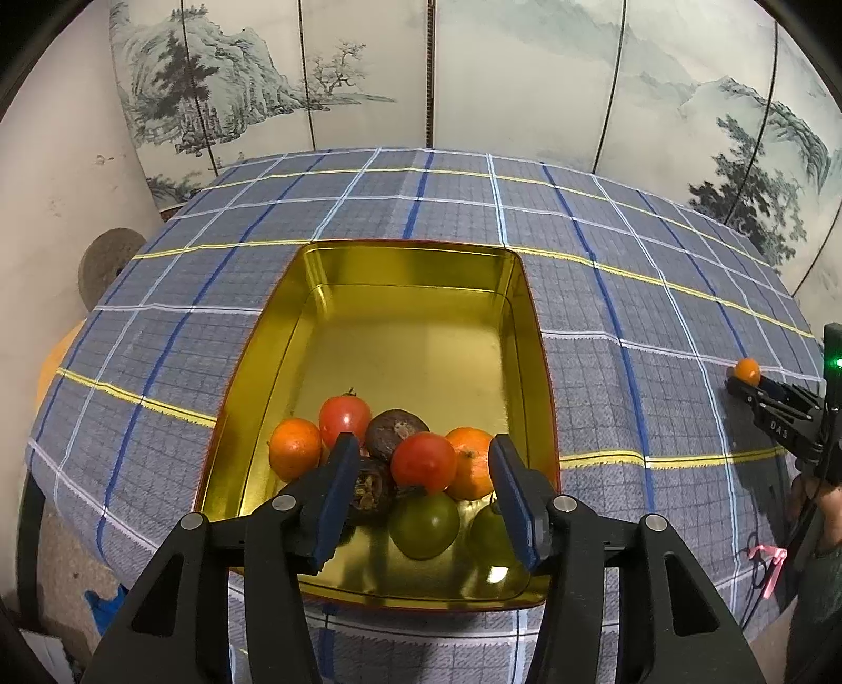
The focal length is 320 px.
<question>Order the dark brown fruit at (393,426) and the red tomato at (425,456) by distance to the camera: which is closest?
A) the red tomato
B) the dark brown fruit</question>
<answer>A)</answer>
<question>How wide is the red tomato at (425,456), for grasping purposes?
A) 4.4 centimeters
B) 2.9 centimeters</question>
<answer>B)</answer>
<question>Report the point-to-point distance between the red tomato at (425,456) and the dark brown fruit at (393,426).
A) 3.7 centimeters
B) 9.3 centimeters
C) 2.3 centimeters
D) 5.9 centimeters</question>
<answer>A)</answer>
